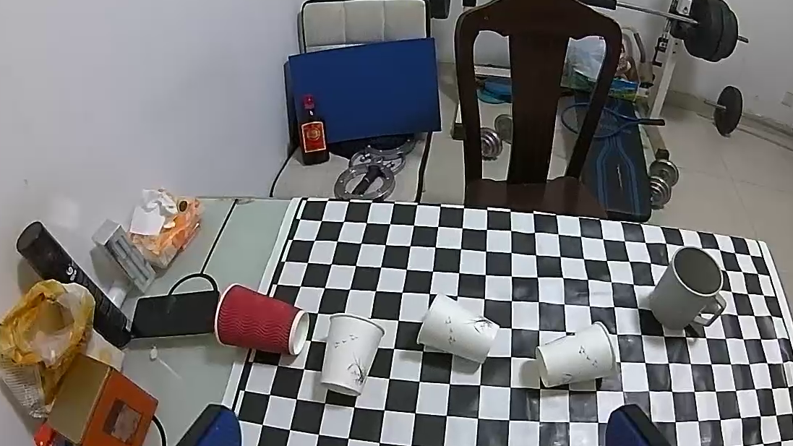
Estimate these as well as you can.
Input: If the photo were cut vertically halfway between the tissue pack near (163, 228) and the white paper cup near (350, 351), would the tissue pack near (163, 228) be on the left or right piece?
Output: left
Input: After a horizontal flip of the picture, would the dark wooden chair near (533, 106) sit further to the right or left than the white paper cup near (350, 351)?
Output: left
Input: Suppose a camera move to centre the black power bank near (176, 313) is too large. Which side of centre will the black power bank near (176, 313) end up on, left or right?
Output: right
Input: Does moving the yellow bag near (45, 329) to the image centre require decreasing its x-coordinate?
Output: no
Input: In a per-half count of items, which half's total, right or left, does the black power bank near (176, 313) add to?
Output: left
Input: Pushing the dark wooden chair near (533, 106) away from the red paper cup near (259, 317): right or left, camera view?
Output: right
